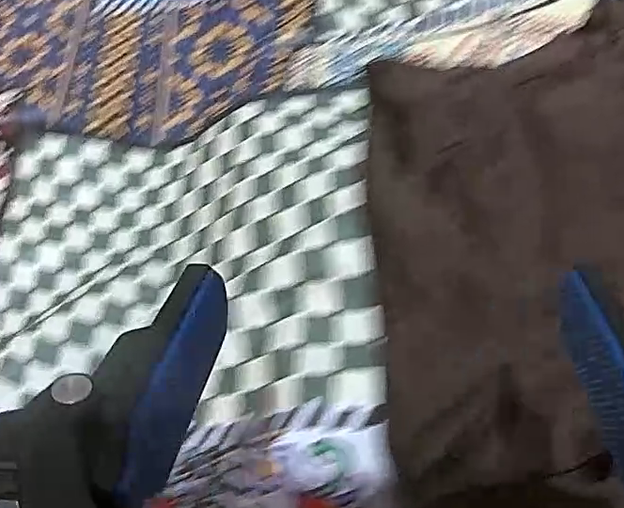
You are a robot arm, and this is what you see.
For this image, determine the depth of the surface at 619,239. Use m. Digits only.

0.207

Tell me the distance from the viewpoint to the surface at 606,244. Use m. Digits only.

0.207

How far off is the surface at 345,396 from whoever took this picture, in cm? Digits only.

20.8

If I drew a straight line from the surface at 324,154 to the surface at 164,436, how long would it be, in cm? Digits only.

21.0

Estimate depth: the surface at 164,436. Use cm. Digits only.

8.8

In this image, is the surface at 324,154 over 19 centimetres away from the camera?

yes

